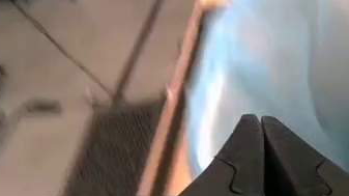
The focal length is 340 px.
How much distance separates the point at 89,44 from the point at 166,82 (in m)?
0.95

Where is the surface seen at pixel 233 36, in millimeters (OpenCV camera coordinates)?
(45, -47, 252)

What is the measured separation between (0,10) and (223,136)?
420.7cm

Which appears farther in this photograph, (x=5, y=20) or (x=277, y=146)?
(x=5, y=20)

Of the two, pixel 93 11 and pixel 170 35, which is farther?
pixel 93 11

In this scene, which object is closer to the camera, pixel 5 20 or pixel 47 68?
pixel 47 68

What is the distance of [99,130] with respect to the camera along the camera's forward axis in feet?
3.30

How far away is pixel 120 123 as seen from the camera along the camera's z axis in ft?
3.22

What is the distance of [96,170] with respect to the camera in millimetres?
908

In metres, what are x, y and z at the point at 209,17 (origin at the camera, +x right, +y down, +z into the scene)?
(0.081, -0.186, 0.763)

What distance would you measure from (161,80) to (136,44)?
489 mm

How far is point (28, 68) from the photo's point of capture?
2.81 m

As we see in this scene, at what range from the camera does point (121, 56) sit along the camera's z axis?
236.8cm

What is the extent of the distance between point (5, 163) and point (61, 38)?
1.16m

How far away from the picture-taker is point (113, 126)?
98.8 cm

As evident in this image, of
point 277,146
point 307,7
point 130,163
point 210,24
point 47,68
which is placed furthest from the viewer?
point 47,68

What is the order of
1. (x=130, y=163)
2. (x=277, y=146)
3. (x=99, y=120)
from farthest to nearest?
(x=99, y=120) > (x=130, y=163) > (x=277, y=146)

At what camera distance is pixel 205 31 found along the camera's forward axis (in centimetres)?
73.7

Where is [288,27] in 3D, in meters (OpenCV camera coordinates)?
(0.099, -0.061, 0.278)

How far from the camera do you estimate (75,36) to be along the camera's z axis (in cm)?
285.0

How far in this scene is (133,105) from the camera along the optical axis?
1008 mm

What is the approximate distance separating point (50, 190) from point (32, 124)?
59.9 centimetres

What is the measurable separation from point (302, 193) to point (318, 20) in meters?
0.26
